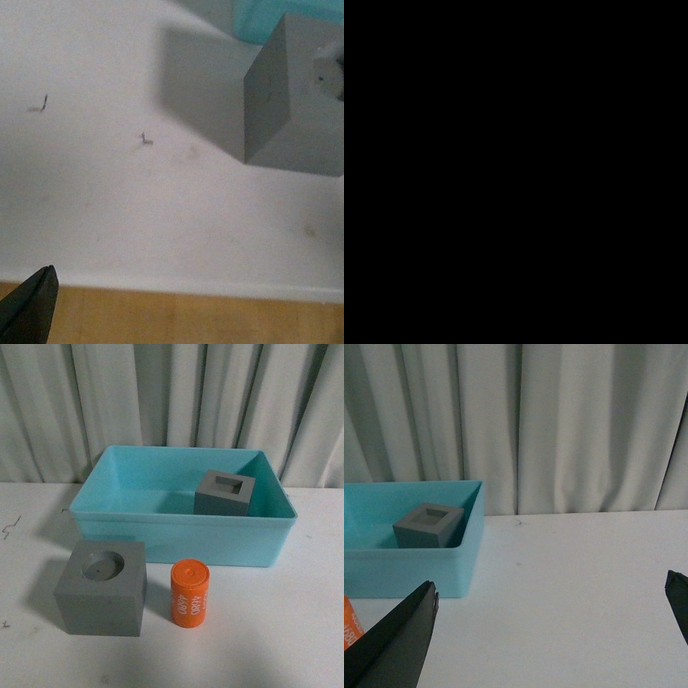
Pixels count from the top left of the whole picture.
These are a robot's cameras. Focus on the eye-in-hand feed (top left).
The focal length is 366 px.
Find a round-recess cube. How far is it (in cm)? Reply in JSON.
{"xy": [324, 95], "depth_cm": 24.9}
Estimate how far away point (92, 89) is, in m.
0.311
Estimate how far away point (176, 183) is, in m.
0.295
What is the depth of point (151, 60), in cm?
33.1
